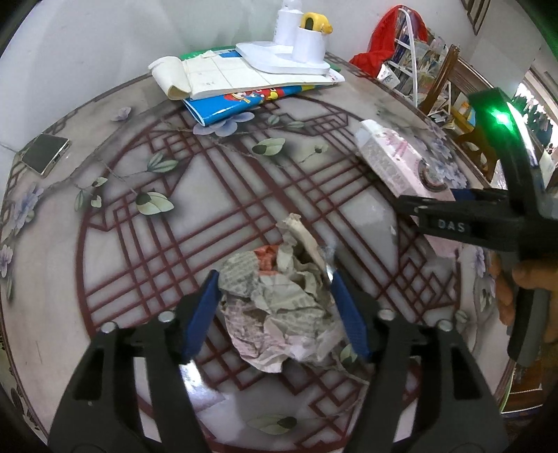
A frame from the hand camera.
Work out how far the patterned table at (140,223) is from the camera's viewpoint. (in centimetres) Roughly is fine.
Its depth is about 16 cm.
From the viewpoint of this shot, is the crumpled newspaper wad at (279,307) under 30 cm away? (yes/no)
yes
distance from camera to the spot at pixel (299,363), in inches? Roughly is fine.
Depth: 5 in.
